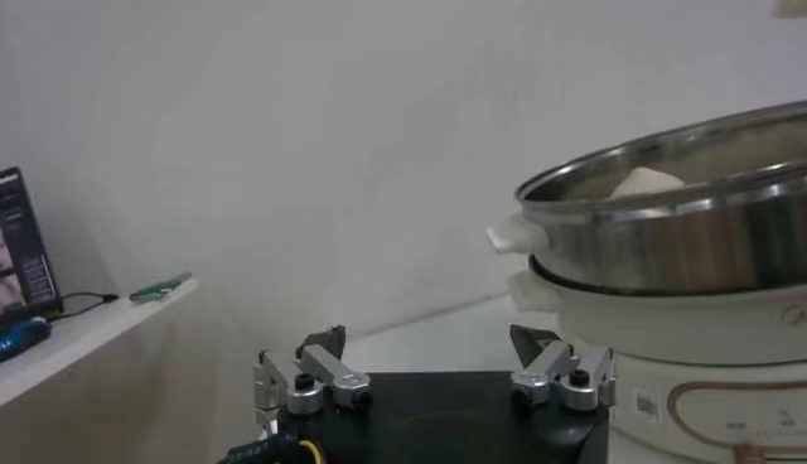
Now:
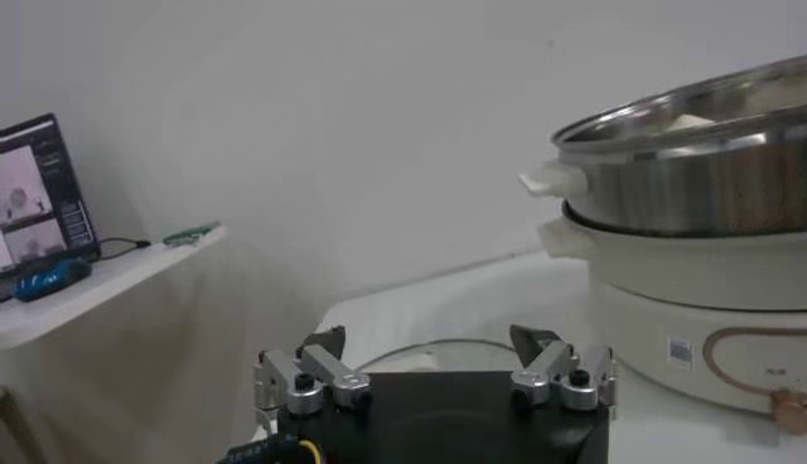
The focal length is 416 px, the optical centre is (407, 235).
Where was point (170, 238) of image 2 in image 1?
[138, 294]
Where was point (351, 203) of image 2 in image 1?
[325, 251]
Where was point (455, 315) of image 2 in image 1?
[431, 364]
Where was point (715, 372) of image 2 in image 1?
[680, 426]
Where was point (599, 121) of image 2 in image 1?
[560, 173]
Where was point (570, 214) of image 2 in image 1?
[536, 267]
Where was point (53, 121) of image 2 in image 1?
[18, 175]
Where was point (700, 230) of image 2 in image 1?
[654, 288]
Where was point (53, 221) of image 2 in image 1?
[13, 277]
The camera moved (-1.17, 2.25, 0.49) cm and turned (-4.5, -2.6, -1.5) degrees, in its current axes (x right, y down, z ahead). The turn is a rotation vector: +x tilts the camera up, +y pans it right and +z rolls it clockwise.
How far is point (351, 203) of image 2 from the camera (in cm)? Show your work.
Match in image 1: (325, 251)
Lens distortion: small
Corrected for the turn = (325, 251) rotated by (4.5, 2.6, 1.5) degrees = (344, 216)
Disparity in y = 216 − 203 = 13 px
Pixels from centre = 216 − 235 = -19 px
Depth = (focal length × move down − pixels from centre × move ahead) ÷ disparity = (416 × 2.25 − (-19) × 0.49) ÷ 13 = (936 − (-9.31)) ÷ 13 = 945.31 ÷ 13 = 72.7 cm
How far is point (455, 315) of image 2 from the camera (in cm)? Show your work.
Match in image 1: (431, 364)
Lens distortion: small
Corrected for the turn = (431, 364) rotated by (4.5, 2.6, 1.5) degrees = (446, 330)
Disparity in y = 330 − 315 = 15 px
Pixels from centre = 330 − 235 = 95 px
Depth = (focal length × move down − pixels from centre × move ahead) ÷ disparity = (416 × 2.25 − 95 × 0.49) ÷ 15 = (936 − 46.55) ÷ 15 = 889.45 ÷ 15 = 59.3 cm
